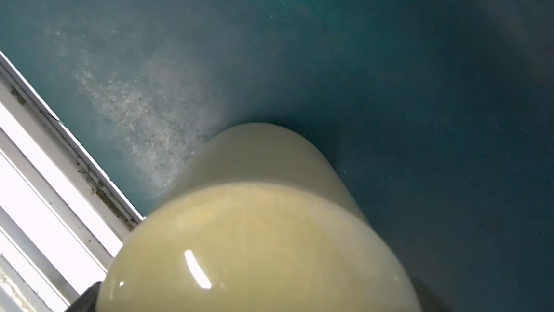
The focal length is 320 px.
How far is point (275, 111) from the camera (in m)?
0.17
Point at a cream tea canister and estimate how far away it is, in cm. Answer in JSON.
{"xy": [259, 279], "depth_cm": 6.6}
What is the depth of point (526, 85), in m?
0.17
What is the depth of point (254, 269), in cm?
6.6
